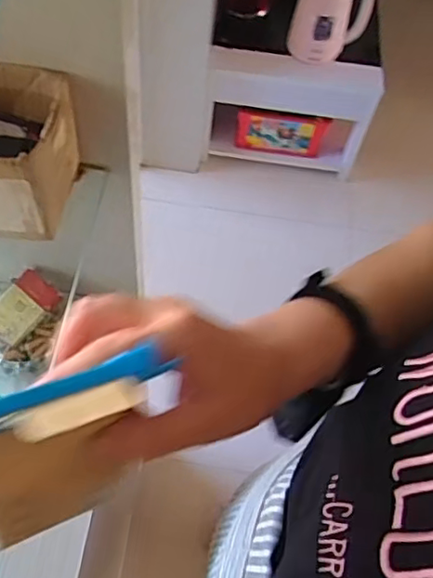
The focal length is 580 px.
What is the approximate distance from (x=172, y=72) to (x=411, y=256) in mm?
1225

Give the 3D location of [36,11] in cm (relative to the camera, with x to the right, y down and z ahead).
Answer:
(-13.7, -21.1, 42.4)

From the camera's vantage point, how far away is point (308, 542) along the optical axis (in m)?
0.36

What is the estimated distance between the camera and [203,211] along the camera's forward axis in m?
1.70

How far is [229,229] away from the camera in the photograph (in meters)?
1.75

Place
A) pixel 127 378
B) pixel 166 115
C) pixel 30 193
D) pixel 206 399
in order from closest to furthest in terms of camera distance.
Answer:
pixel 127 378, pixel 206 399, pixel 30 193, pixel 166 115

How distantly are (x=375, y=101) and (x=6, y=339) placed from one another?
1235mm

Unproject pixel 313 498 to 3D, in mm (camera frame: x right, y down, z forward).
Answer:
(59, 128, 372)

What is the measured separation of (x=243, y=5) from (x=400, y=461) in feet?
4.72

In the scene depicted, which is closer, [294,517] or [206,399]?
[206,399]

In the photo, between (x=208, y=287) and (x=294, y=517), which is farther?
(x=208, y=287)

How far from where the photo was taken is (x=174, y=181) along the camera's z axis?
166.7cm

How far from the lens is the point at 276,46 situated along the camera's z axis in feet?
5.22

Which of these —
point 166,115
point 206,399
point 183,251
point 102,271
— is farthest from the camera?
point 183,251

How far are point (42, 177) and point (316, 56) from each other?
4.013 feet

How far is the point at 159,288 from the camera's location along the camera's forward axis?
1872 mm

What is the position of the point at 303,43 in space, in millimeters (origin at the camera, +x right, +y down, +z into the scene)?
(219, -621, 1451)

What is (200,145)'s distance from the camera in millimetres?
1686

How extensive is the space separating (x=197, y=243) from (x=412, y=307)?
1378mm

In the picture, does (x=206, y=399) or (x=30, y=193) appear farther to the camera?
(x=30, y=193)

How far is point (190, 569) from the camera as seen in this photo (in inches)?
49.74

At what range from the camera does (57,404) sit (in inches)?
9.83

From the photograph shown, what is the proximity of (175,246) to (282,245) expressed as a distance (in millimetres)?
328
